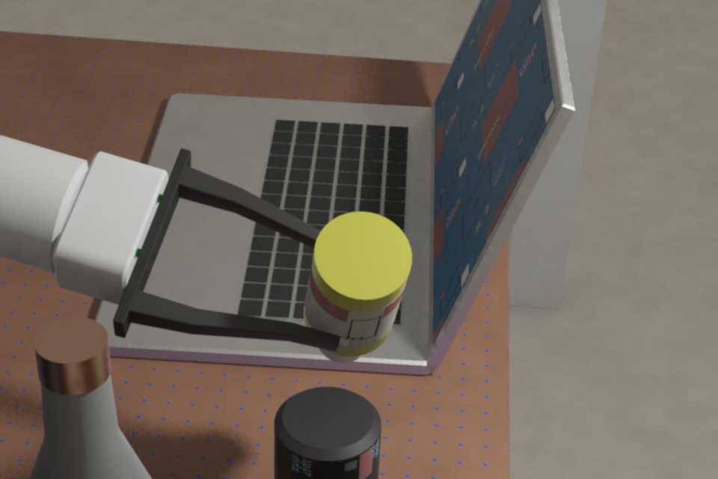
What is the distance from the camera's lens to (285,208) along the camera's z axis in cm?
103.9

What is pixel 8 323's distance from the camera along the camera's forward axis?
93.4 cm

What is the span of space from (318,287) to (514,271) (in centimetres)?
158.0

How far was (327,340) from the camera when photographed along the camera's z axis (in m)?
0.708

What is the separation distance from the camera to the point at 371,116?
1157mm

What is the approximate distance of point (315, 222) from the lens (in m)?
1.023

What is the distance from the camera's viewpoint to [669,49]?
3077mm

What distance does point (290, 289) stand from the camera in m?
0.955

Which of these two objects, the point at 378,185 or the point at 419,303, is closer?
the point at 419,303

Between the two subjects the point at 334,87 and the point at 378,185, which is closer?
the point at 378,185

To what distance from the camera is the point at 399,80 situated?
4.055 ft

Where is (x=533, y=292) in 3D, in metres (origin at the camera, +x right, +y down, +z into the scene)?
(0.289, 0.087, 2.260)

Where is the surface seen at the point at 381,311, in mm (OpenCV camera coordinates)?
(11, 36, 688)

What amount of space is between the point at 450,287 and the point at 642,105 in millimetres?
2056

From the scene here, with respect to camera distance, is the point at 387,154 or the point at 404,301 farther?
the point at 387,154

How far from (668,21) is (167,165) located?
2.329m

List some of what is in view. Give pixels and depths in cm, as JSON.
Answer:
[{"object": "bottle", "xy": [357, 282], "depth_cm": 67.2}]

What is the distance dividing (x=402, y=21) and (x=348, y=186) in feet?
6.993
